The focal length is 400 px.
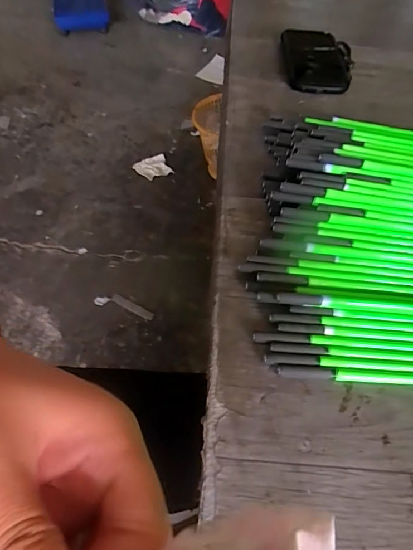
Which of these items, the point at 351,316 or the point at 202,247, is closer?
the point at 351,316

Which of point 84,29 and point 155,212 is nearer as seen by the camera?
point 155,212

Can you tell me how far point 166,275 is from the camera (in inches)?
53.32

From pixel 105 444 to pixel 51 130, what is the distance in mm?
1815

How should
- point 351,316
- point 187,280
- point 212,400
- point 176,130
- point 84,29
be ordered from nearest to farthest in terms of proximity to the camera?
point 212,400 < point 351,316 < point 187,280 < point 176,130 < point 84,29

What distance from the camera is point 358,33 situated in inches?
29.90

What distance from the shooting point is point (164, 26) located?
7.454ft

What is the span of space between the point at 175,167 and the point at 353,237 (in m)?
1.369

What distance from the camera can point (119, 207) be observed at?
4.852 ft

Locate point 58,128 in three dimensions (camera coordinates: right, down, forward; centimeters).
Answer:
(-63.3, -62.7, 171.3)

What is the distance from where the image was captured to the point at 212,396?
11.31 inches

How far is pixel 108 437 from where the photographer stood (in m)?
0.133

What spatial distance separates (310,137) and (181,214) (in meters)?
1.045

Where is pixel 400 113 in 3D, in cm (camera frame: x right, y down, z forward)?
(26.2, -21.8, 54.5)

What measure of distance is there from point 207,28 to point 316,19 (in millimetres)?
1731

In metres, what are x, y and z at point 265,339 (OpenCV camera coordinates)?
(0.045, 0.049, 0.309)

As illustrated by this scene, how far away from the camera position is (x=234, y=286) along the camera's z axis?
345 mm

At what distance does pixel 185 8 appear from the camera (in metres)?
2.193

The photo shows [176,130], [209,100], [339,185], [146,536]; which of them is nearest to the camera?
[146,536]

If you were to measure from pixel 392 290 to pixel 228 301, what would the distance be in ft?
0.456

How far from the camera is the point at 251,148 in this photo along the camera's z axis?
469mm

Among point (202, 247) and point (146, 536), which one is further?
point (202, 247)

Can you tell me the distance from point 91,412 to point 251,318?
20.6 centimetres
